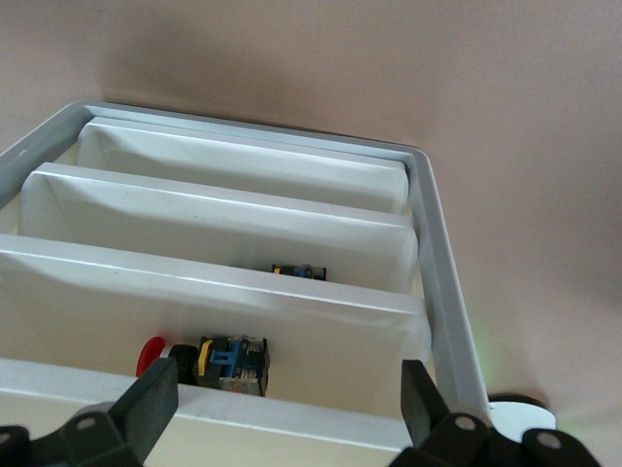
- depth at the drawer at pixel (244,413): 15.4 cm
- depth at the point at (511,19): 23.2 cm
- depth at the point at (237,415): 15.3 cm
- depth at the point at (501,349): 47.5 cm
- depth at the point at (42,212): 24.9 cm
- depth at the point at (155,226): 27.0 cm
